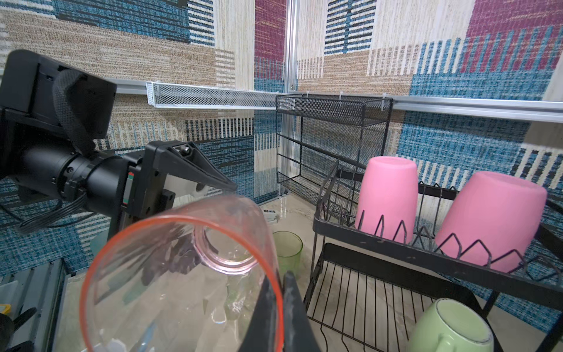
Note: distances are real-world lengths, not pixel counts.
need distance the point at (485, 285) to the point at (144, 163)
33.1 centimetres.

What's the distance from my viewpoint to the point at (512, 195)?
21.4 centimetres.

Estimate the distance that separates the point at (312, 298) and the point at (164, 167).
37.6 centimetres.

Along the viewing direction, how far away is the point at (370, 184)?
27.7 centimetres.

How far does the point at (312, 298) lie from the point of view of this shot?
40.8 centimetres.

Estimate the camera's range to the point at (244, 40).
63.8 centimetres.

Is the point at (144, 163) more than 7.6 centimetres from where the picture was taken?
Yes.

How far would I have to move to get from the point at (370, 184) to the point at (244, 40) in a straight line?
60.0 centimetres.

